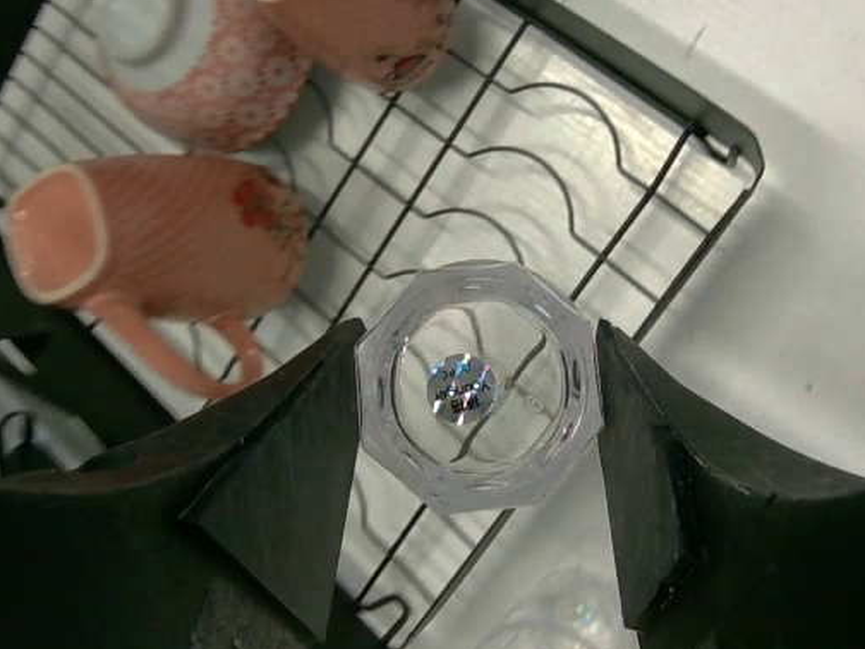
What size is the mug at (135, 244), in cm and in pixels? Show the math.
Physical span ≈ 11.6 cm
Opposite edges: (15, 197), (282, 301)
Span in the image = √((282 − 15)² + (301 − 197)²) = 287 px
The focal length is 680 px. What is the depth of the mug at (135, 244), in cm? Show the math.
Distance from the camera = focal length × physical span / span in the image = 680 × 11.6 / 287 = 27.5 cm
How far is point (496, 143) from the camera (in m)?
0.334
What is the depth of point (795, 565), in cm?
5.1
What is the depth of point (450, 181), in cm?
34.2
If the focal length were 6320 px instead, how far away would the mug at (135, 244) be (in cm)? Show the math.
Distance from the camera = focal length × physical span / span in the image = 6320 × 11.6 / 287 = 255.4 cm
